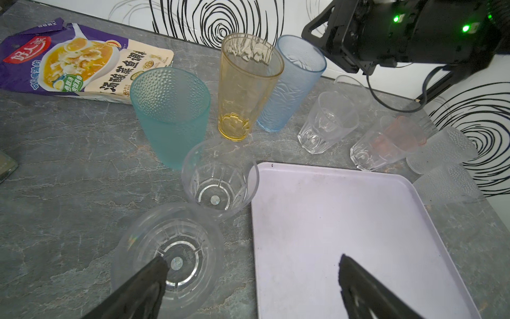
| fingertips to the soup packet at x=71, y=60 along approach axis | 26.0 centimetres |
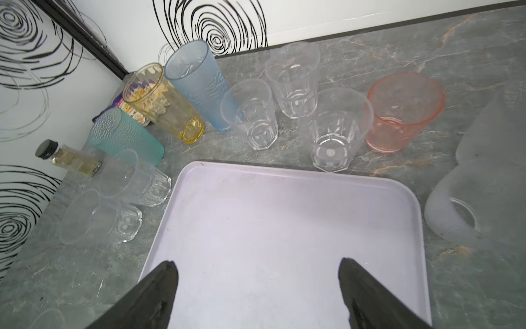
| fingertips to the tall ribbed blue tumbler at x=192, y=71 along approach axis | 23.4 centimetres |
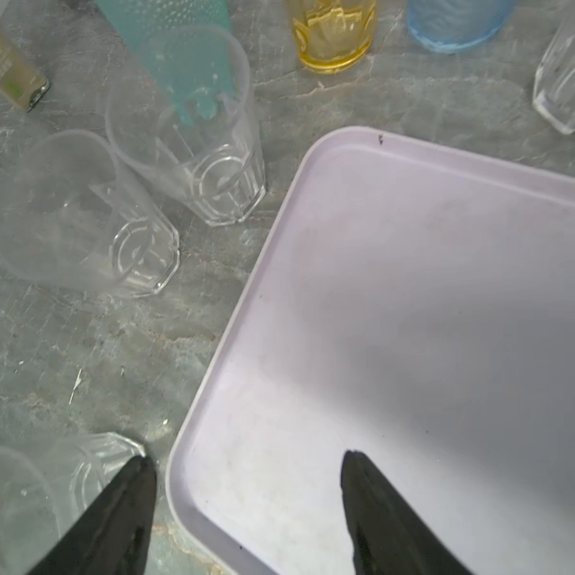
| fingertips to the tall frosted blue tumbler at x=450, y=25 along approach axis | 20.8 centimetres |
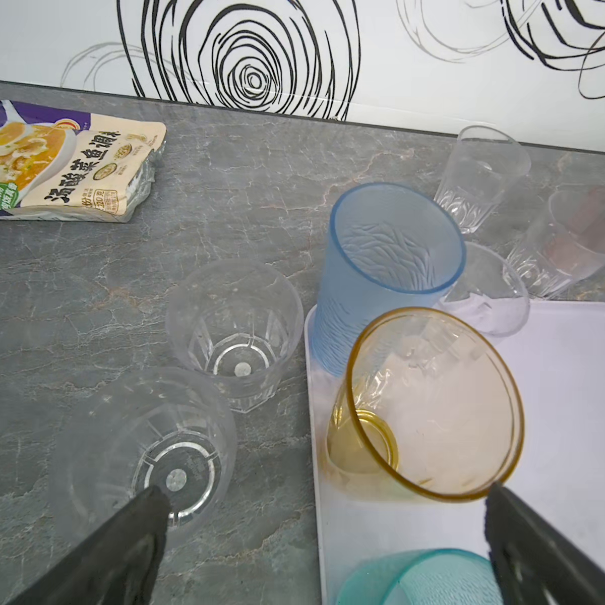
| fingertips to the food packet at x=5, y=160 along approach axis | 29.1 centimetres |
